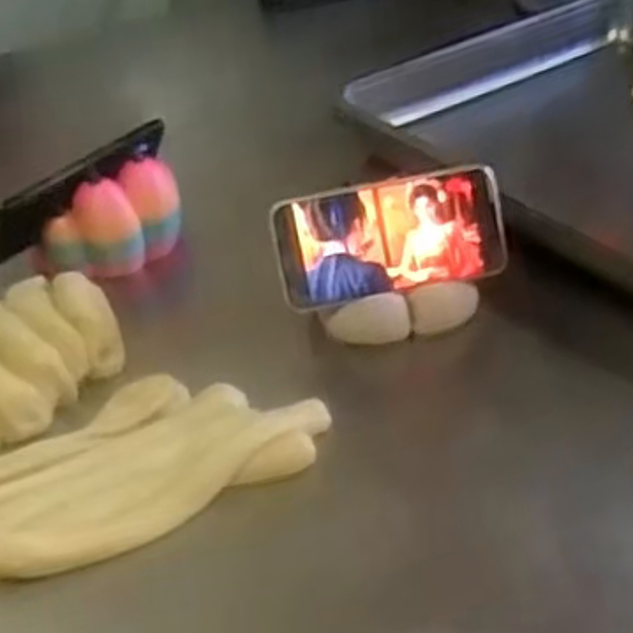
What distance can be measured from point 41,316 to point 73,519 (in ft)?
0.551

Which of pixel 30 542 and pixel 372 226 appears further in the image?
pixel 372 226

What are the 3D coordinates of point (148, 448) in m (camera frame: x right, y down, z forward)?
(-0.098, 0.078, 0.626)

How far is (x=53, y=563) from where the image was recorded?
567mm

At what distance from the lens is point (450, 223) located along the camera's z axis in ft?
2.400

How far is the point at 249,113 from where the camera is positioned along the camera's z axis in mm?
1068

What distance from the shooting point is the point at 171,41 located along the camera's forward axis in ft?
4.253

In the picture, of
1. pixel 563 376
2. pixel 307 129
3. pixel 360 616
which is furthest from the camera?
pixel 307 129

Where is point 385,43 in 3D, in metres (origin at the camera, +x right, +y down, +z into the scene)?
(0.081, -0.318, 1.280)

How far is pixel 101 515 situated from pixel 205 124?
1.797 ft

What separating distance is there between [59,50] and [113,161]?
50.0 centimetres

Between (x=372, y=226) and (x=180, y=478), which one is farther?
(x=372, y=226)

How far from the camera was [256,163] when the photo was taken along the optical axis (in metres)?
0.974

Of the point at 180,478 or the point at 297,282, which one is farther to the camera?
the point at 297,282

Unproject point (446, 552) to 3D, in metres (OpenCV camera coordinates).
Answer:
(0.069, 0.124, 0.551)

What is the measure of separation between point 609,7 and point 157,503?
0.768m

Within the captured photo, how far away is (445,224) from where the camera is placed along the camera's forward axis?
73.1 cm

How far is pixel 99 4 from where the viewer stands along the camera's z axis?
5.724 feet

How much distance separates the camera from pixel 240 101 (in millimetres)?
1097

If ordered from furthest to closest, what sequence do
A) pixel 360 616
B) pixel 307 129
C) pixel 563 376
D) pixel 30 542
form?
1. pixel 307 129
2. pixel 563 376
3. pixel 30 542
4. pixel 360 616

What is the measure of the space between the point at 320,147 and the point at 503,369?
358 mm

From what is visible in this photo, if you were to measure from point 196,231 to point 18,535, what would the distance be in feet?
1.197

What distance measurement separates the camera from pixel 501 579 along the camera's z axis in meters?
0.536
